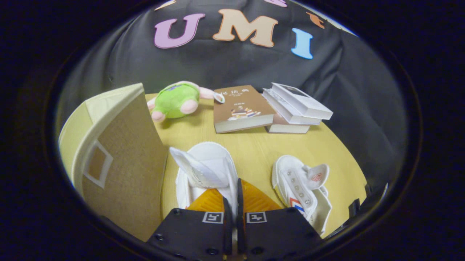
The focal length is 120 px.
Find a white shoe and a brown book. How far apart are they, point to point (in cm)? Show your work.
White shoe: pixel (298, 179), depth ≈ 15.8 cm
Brown book: pixel (246, 111), depth ≈ 31.5 cm
Gap in the image plane ≈ 17.0 cm
Depth gap = 31.5 - 15.8 = 15.7 cm
Straight-line distance = √(gap in the image plane² + depth gap²) = √(17.0² + 15.7²) = 23.1 cm
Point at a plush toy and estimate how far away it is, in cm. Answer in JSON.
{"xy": [175, 103], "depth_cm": 26.6}
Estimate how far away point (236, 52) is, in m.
0.51
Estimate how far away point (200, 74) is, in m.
0.59
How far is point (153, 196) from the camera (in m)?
0.13
